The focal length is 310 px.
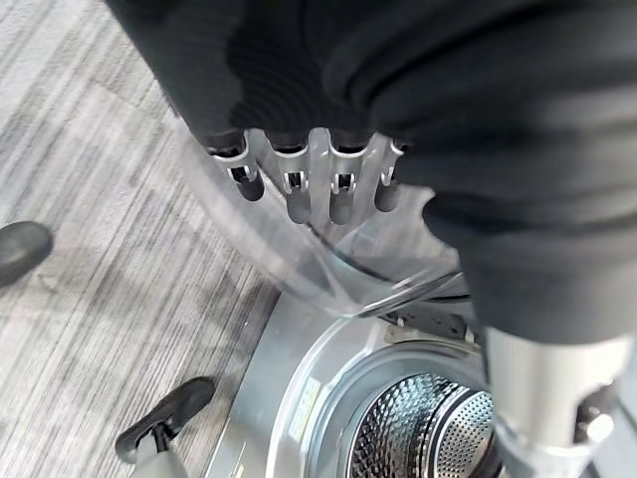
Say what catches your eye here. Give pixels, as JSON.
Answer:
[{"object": "steel drum", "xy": [428, 434]}]

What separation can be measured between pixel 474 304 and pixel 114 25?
0.648 meters

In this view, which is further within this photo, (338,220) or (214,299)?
(214,299)

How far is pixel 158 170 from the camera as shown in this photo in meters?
0.520

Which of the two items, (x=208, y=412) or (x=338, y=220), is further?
(x=208, y=412)

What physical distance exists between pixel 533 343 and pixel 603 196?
0.119ft

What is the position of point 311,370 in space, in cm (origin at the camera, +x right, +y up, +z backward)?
(-2.2, -17.5, -48.3)

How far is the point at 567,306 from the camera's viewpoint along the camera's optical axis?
0.214 feet

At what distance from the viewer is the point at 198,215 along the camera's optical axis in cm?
55.6

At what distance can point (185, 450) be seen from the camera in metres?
0.566

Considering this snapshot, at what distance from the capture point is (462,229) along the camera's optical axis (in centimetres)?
6.9

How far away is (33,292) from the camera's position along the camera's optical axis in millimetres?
450

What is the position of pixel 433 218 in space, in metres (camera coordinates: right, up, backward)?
(0.026, 0.009, -0.074)

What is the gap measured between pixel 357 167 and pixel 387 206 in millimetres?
29

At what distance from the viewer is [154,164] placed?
51.6 cm

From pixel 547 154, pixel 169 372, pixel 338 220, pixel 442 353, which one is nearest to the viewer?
pixel 547 154

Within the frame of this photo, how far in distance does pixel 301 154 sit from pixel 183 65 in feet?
0.257

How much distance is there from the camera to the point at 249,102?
78mm
